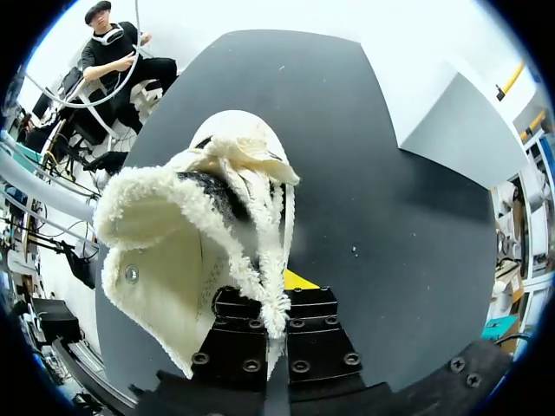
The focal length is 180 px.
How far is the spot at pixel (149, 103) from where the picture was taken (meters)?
1.197 meters
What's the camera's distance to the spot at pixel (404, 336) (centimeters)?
12.8 centimeters
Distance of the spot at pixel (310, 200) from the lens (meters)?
0.175 meters
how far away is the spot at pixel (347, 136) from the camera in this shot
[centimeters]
19.9 centimeters
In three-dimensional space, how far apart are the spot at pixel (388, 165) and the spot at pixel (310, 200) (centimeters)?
11.0 centimeters
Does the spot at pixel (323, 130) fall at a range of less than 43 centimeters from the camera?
yes
